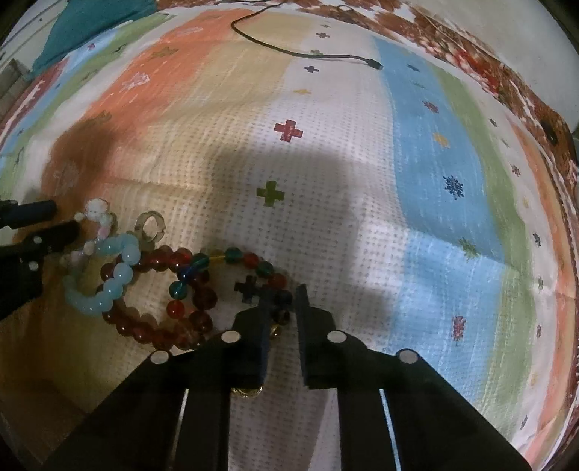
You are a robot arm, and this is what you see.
Find how much deeper pixel (388, 102) is than pixel (197, 213) in this image.
=> 6.1 cm
What's the distance from my viewpoint to pixel (306, 195)?
=> 13.4 cm
What's the distance to pixel (344, 278) from the camera position?
=> 12.0 cm
Pixel (146, 222) is how far from pixel (190, 304)?
=> 5.8 cm
How far does pixel (146, 222) lie from the point of view of this shot?
=> 12.2 cm
camera to pixel (170, 109) distance pls
=> 15.6 cm
What's the as-the-crow-flies distance from pixel (388, 102) to pixel (344, 278)?
=> 18.3 cm
Judge whether pixel (190, 304) lies more than 6 cm away from the camera.
=> Yes
